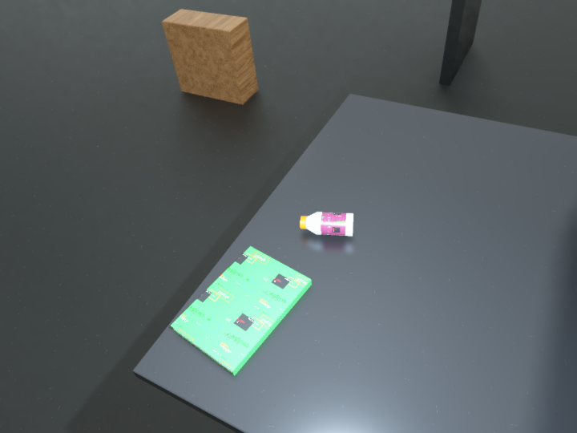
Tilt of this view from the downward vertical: 45°
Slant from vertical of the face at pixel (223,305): 90°
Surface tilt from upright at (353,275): 90°
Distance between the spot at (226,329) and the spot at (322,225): 12.1 inches
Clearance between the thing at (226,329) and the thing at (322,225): 4.0 inches
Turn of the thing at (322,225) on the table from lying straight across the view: 9°
